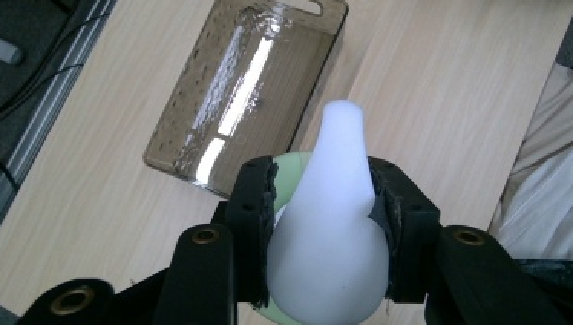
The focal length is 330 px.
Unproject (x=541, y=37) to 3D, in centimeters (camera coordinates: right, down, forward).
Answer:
(33.0, -16.2, 42.8)

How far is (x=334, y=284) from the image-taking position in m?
0.08

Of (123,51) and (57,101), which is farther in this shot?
(57,101)

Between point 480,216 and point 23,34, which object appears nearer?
point 480,216

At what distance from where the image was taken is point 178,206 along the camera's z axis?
0.45 m

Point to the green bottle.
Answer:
[288,184]

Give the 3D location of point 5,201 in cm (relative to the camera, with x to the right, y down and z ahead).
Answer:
(-98.5, 13.7, 115.8)

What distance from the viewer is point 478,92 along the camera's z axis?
1.399 feet

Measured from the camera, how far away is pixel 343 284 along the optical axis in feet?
0.27

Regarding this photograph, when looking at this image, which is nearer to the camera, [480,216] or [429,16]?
[480,216]

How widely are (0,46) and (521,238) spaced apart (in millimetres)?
1618

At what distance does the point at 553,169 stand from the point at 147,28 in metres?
0.59

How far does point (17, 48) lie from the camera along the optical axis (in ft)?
3.92

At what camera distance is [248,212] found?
7.7 cm

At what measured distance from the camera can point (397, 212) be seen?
0.263 feet

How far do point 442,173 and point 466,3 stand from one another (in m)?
0.23

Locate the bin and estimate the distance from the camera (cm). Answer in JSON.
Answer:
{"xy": [242, 88], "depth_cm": 46.0}

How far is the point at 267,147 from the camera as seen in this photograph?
44.5 centimetres

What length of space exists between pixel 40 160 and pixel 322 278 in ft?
1.79
